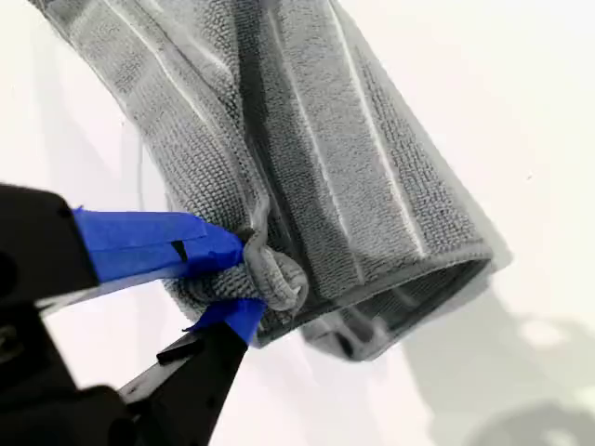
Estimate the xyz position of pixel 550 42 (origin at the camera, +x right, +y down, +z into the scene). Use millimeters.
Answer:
(83, -60, 139)

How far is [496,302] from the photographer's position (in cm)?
16.2

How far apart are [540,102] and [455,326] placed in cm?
9.1

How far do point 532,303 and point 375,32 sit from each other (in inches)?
4.89

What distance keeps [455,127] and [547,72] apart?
0.035m

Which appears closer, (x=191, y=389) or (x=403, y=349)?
(x=191, y=389)

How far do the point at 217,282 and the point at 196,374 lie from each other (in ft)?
0.118

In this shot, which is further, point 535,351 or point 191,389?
point 535,351

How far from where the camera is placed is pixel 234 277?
0.124 m

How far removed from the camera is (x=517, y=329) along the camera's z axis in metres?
0.158

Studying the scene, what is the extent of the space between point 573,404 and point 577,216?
0.220 feet

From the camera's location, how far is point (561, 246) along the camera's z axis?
146mm

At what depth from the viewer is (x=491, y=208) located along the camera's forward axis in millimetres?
160

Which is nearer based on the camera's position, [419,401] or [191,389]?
[191,389]

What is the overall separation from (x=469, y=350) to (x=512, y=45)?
11.6 centimetres

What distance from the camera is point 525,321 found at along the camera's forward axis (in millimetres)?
156

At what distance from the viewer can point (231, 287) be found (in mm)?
123

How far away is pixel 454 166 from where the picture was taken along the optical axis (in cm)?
16.7

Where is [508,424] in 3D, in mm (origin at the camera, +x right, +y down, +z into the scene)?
(80, 78, 163)

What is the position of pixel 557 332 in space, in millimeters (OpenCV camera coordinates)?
(92, 39, 151)

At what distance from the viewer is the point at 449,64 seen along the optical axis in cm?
16.2
